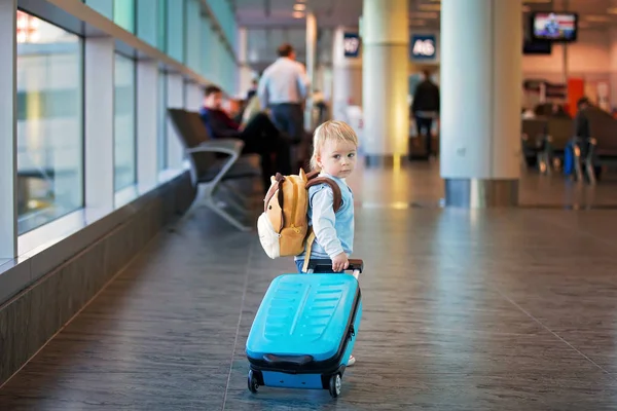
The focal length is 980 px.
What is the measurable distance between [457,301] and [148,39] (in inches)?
206

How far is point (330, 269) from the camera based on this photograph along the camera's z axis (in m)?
3.64

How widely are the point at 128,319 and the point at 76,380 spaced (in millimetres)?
1179

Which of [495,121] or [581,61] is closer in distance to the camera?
[495,121]

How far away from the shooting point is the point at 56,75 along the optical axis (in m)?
6.86

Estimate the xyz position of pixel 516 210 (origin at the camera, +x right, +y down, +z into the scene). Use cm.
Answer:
(222, 5, 1046)

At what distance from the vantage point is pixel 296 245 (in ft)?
11.7

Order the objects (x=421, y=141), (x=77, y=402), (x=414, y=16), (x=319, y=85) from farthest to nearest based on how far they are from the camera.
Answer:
(x=319, y=85), (x=414, y=16), (x=421, y=141), (x=77, y=402)

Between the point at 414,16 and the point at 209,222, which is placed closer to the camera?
the point at 209,222

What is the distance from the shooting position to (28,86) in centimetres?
637

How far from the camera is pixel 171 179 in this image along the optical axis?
10.3 m

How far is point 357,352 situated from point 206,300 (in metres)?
1.46

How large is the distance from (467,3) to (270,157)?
9.30ft

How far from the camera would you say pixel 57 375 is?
362 centimetres

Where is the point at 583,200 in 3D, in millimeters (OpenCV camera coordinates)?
(3325, -56, 11844)

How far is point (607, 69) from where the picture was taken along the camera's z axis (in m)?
36.0

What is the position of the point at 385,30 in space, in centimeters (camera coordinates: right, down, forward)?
(174, -398, 2227)

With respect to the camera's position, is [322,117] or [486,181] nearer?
[486,181]

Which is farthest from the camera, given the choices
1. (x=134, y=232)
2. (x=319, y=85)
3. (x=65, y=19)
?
(x=319, y=85)

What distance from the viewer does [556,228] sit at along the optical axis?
28.3 ft

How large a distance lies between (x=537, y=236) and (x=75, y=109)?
381cm

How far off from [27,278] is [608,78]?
34.9 m

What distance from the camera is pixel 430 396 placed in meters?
3.32
